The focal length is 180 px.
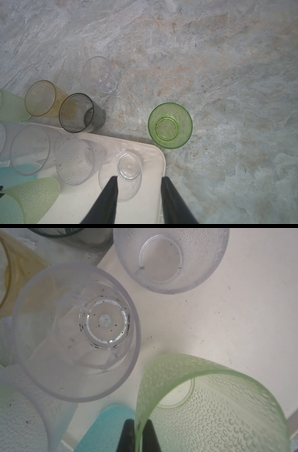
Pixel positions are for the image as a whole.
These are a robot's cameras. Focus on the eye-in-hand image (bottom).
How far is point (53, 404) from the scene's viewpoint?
0.123m

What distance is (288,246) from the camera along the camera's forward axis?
0.184m

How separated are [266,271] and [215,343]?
88 mm

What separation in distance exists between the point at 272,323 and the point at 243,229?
0.318 feet

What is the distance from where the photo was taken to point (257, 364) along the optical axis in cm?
20.7

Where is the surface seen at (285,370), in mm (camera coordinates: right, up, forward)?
(150, -31, 208)

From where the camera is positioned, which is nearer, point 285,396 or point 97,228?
point 97,228

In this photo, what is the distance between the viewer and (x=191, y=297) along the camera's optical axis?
0.638 feet

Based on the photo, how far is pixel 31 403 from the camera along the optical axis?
0.112 m

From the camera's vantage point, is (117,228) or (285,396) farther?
(285,396)

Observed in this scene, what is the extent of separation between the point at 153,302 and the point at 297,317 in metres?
0.153

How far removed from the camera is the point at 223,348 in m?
0.204

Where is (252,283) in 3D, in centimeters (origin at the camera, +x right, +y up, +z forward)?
(10.9, 5.6, 19.1)

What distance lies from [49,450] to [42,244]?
187mm

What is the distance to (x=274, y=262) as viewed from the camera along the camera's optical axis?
18.7 cm

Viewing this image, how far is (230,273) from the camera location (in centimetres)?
18.9

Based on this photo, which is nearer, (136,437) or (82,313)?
(136,437)
